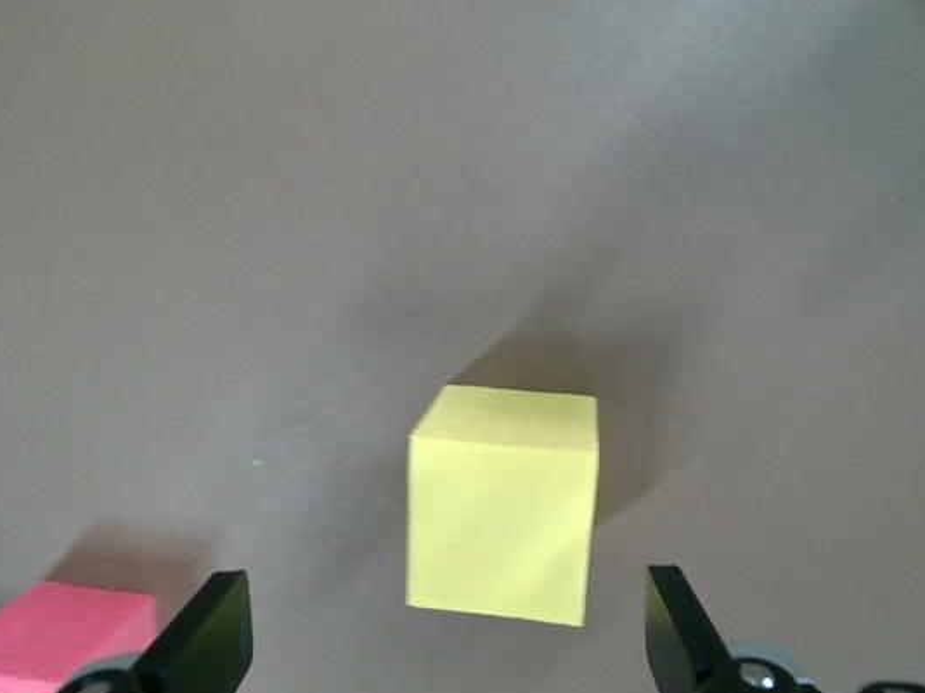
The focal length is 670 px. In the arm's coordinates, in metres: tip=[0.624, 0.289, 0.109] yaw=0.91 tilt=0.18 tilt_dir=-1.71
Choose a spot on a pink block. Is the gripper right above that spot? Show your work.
Pink block: at (12, 659)
Where the gripper would land: (483, 485)
Gap right in the image ≈ -0.193 m
Gap up in the image ≈ -0.088 m
Image right, in the arm's axes = (cos(yaw), sin(yaw)) = (cos(0.91), sin(0.91)) = (0.614, 0.790)
Image up, in the arm's axes = (-sin(yaw), cos(yaw)) = (-0.790, 0.614)
Move = gap right × image right + gap up × image up = -0.193 × (0.614, 0.790) + (-0.088) × (-0.790, 0.614) = (-0.049, -0.207) m
New position = tip + move = (0.624, 0.289) + (-0.049, -0.207) = (0.575, 0.082) m
Length of the move = √((-0.049)² + (-0.207)²) = 0.213 m
Lined up (within 0.02 m)? 0.213 ≥ 0.02, so no
